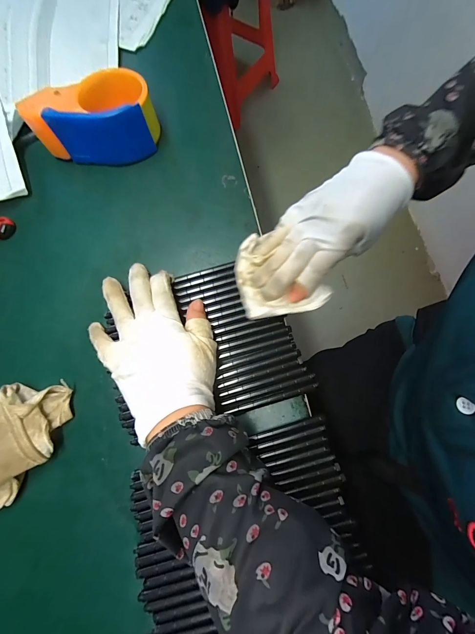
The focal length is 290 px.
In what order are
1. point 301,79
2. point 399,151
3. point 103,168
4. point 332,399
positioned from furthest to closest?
point 301,79, point 332,399, point 103,168, point 399,151

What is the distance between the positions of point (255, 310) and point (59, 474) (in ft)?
0.775

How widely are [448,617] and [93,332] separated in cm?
31.4

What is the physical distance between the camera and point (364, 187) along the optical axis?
0.799ft

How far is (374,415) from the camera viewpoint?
15.73 inches

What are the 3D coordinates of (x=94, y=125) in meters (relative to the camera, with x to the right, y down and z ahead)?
(-0.149, -0.199, 0.302)

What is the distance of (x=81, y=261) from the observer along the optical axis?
0.316 m

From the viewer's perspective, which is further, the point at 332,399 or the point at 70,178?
the point at 332,399

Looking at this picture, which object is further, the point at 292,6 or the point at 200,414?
the point at 292,6

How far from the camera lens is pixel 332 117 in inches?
50.07

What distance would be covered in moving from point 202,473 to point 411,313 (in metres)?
1.064

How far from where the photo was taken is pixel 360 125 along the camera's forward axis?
1.282 meters

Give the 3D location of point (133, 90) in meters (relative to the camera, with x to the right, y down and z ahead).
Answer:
(-0.115, -0.249, 0.319)

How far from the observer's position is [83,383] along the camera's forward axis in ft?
0.932

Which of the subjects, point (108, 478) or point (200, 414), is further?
point (108, 478)

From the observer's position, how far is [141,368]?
247 mm

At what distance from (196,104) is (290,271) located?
0.277 metres

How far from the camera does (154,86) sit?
14.99 inches

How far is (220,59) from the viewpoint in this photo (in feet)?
3.401

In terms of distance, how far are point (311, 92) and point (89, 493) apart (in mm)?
1615

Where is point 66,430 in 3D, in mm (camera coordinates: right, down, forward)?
(-164, 108, 276)

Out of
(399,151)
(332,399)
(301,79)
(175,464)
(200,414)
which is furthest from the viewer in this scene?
(301,79)

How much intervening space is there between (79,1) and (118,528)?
2.196ft
